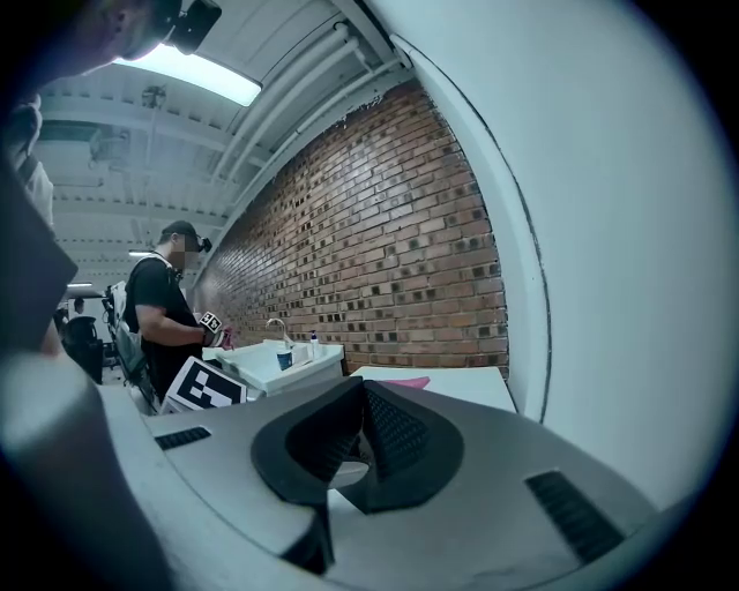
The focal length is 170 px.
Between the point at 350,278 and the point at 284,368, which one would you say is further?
the point at 350,278

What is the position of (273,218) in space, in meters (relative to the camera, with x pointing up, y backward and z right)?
(0.696, -1.425, -0.901)

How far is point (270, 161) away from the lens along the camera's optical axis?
1.265 m

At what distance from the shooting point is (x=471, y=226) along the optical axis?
0.644 metres

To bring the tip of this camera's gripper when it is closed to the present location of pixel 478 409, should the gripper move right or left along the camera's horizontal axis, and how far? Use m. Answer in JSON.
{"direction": "right", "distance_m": 0.058}

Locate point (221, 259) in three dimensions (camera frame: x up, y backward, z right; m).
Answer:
(0.586, -2.399, -2.524)

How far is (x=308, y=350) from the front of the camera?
3.167 ft

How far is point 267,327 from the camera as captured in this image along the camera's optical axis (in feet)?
4.903

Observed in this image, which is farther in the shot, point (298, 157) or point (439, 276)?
point (298, 157)

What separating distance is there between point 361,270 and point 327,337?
0.487 m

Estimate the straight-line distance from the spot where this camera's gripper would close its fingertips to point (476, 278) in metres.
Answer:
0.703

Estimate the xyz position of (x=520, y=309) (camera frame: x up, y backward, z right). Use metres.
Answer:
(-0.046, -0.404, 0.425)

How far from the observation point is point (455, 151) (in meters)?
0.644

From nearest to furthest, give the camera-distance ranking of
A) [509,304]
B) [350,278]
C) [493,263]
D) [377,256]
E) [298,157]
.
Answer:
[509,304], [493,263], [377,256], [350,278], [298,157]

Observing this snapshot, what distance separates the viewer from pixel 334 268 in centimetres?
103.0

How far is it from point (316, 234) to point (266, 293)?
2.701 ft

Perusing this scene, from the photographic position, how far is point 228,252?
217.4cm

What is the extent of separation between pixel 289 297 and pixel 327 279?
44.2 centimetres

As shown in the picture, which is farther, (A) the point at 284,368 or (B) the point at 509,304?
(A) the point at 284,368

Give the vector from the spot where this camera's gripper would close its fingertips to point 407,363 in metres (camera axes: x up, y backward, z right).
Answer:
(-0.284, -0.698, 0.186)

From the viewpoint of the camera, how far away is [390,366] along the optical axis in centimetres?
85.0

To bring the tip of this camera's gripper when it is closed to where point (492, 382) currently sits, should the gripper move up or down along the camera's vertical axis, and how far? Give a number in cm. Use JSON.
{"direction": "down", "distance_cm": 23.7}

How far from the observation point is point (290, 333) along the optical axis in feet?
4.230

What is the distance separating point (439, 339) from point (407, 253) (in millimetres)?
422

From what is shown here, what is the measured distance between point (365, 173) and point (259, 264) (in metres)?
1.329

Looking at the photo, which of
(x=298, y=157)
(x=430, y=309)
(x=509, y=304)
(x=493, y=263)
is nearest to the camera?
(x=509, y=304)

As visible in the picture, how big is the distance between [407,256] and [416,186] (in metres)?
0.356
